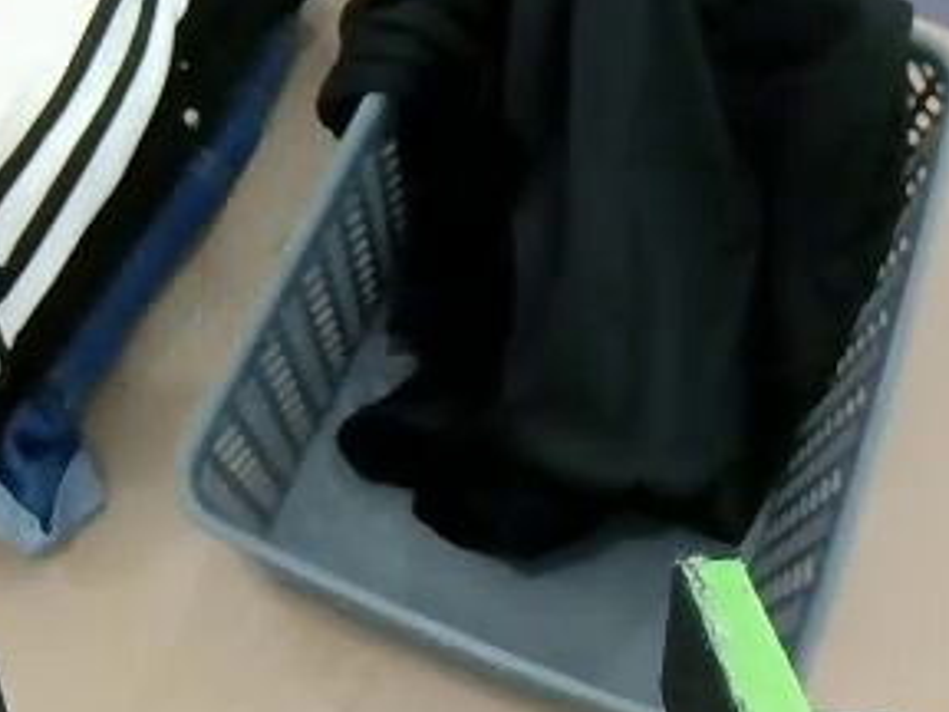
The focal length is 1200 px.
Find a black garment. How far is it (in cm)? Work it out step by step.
Position in the image: (654, 97)
Edge pixels: (335, 71), (835, 359)
Size in the image = √((835 - 335)² + (359 - 71)²) = 577 px
True size ≈ 23.7 cm
Distance = focal length × true size / size in the image = 1200 × 23.7 / 577 = 49.3 cm
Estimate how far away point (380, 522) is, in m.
0.512
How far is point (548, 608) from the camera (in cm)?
49.4
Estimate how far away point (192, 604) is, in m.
0.504
